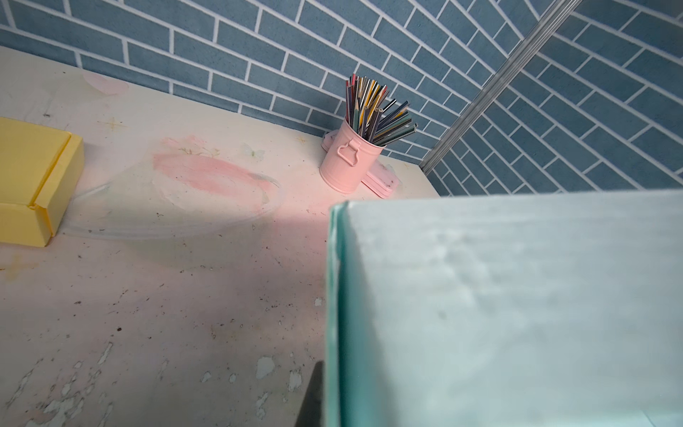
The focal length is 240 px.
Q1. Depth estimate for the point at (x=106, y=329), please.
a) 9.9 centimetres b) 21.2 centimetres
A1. b

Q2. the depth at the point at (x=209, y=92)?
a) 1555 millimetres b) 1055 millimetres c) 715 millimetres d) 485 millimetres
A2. d

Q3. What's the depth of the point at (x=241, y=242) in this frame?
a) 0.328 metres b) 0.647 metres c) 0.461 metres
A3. a

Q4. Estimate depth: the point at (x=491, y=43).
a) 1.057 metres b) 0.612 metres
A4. b

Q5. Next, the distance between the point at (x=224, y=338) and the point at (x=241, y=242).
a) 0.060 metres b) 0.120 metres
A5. b

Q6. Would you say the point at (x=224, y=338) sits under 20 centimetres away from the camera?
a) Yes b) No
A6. b

